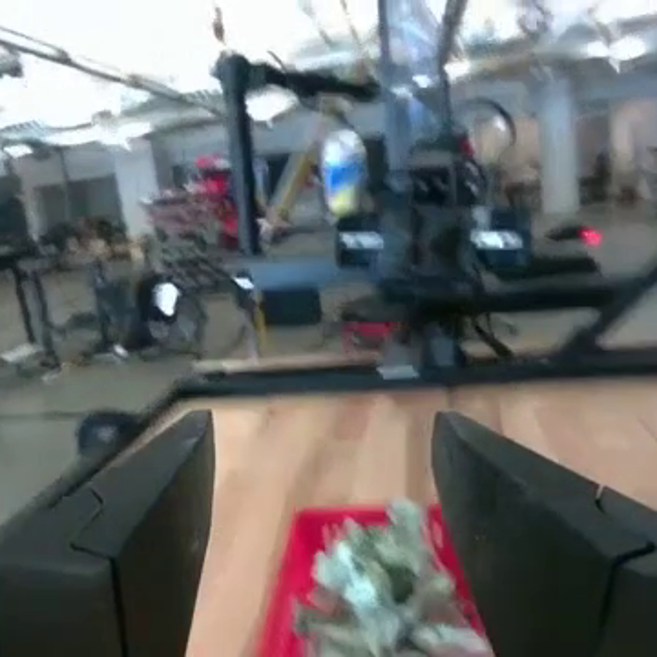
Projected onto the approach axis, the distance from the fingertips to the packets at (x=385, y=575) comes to 0.148 meters.
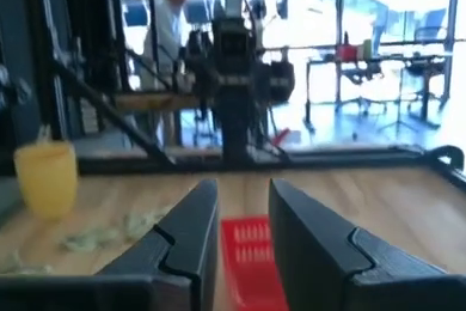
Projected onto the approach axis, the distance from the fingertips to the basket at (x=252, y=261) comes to 0.269 meters.
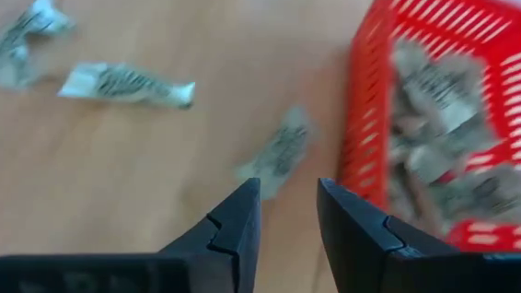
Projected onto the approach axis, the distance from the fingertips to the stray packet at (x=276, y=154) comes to 0.052 meters.
